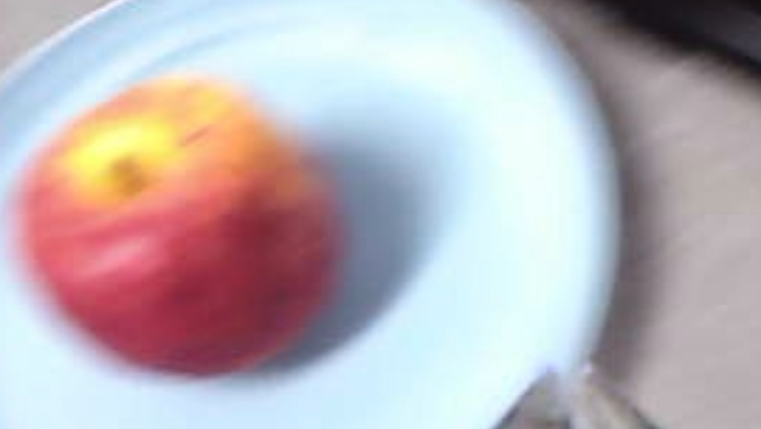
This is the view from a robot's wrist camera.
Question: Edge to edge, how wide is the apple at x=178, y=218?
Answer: approx. 7.6 centimetres

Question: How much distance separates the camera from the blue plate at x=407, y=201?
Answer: approx. 35.9 centimetres

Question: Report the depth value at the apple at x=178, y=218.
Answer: approx. 28.6 centimetres

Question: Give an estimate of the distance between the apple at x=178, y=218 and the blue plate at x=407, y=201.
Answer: approx. 8.4 centimetres

